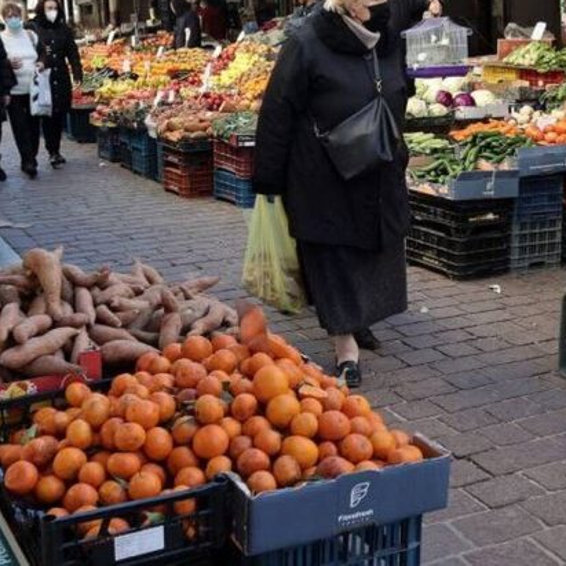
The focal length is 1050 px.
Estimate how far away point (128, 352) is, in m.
3.37
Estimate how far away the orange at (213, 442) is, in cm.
268.0
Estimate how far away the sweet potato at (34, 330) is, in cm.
337.6
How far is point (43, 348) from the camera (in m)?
3.26
